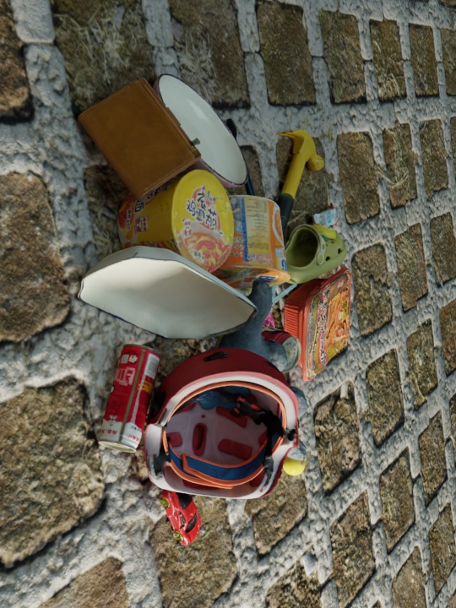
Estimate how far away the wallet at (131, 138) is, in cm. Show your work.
Edges: (110, 95), (168, 180)
Real span ≈ 13.1 cm
Apparent span = sqrt((168 - 110)^2 + (180 - 95)^2) = 103 px
Focal length ≈ 770 px
Depth = focal length * real span / apparent span = 770 * 13.1 / 103 = 97.9 cm
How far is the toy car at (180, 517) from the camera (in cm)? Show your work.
Edges: (165, 490), (188, 545)
Real span ≈ 8.6 cm
Apparent span = sqrt((188 - 165)^2 + (545 - 490)^2) = 60 px
Depth = focal length * real span / apparent span = 770 * 8.6 / 60 = 110.4 cm
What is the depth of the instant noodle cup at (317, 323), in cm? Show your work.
Edges: (312, 280), (312, 379)
Real span ≈ 17.7 cm
Apparent span = 379 - 280 = 99 px
Depth = focal length * real span / apparent span = 770 * 17.7 / 99 = 137.7 cm
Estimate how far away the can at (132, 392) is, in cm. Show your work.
Edges: (141, 345), (113, 448)
Real span ≈ 14.0 cm
Apparent span = sqrt((141 - 113)^2 + (448 - 345)^2) = 107 px
Depth = focal length * real span / apparent span = 770 * 14.0 / 107 = 100.7 cm
